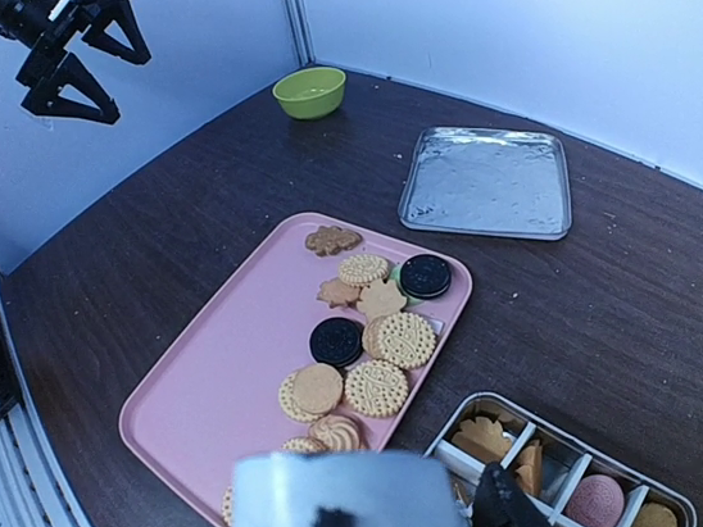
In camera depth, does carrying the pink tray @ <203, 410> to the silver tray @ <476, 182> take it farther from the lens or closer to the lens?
Farther.
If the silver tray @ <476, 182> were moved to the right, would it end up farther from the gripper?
Yep.
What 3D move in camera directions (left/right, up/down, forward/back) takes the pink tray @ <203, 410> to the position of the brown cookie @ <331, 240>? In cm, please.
Right: 10.2 cm, up: 14.8 cm, forward: 10.6 cm.
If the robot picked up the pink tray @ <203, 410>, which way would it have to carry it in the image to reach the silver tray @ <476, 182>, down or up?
Up.
